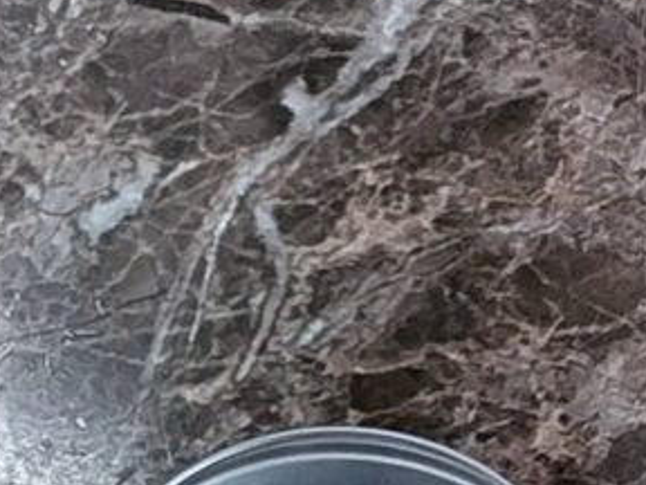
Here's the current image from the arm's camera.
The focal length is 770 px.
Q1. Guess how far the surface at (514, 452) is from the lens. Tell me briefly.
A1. The camera is separated from the surface at (514, 452) by 10.9cm.

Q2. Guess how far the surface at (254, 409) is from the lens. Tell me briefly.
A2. The camera is separated from the surface at (254, 409) by 11.2cm.

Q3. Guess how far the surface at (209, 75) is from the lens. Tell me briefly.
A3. The camera is separated from the surface at (209, 75) by 11.4cm.

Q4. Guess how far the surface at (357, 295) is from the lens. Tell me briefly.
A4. The camera is separated from the surface at (357, 295) by 11.2cm.

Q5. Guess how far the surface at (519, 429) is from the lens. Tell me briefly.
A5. The camera is separated from the surface at (519, 429) by 10.9cm.

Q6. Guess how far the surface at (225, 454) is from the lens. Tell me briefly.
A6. The camera is separated from the surface at (225, 454) by 11.1cm.

